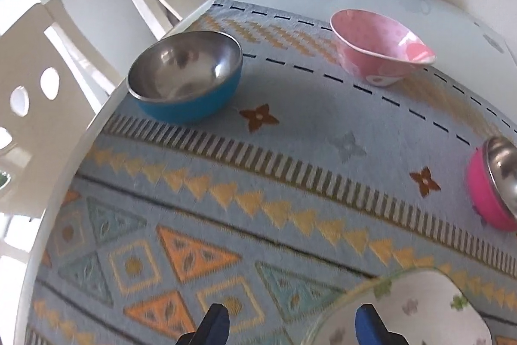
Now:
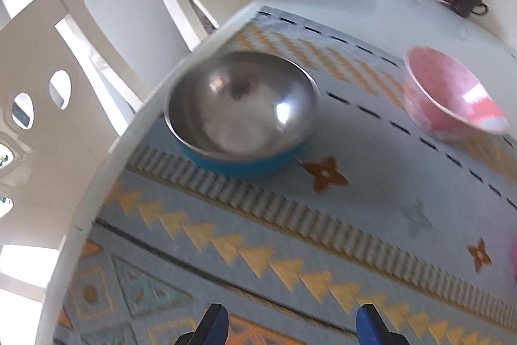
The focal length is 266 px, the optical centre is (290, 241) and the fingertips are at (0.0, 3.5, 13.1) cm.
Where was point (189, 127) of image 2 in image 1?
[144, 87]
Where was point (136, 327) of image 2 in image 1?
[101, 254]
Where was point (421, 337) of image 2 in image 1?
[362, 254]
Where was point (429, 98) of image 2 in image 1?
[349, 45]
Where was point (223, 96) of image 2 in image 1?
[171, 65]
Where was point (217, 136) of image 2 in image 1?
[168, 94]
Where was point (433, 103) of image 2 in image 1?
[354, 48]
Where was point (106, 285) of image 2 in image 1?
[81, 223]
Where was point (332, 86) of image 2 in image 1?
[270, 53]
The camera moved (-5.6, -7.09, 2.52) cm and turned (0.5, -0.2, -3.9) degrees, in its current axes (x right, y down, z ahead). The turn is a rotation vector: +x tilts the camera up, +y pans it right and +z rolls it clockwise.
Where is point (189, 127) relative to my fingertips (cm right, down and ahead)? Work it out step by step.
Same point in image 1: (144, 87)
Lens distortion: too large to triangulate
Depth ≈ 18.0 cm
Right of the camera ≈ -7.7 cm
Down from the camera ≈ -8.7 cm
From the fingertips = (right, down, depth) − fingertips = (-7.7, -8.7, 18.0) − (0.0, 3.5, 13.1) = (-7.7, -12.2, 4.9) cm
Between the fingers? no
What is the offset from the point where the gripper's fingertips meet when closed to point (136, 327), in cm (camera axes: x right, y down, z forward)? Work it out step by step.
Same point in image 1: (101, 254)
Lens distortion: too large to triangulate
Depth ≈ 18.8 cm
Right of the camera ≈ -12.9 cm
Down from the camera ≈ 7.3 cm
From the fingertips = (right, down, depth) − fingertips = (-12.9, 7.3, 18.8) − (0.0, 3.5, 13.1) = (-12.9, 3.8, 5.7) cm
Between the fingers? no
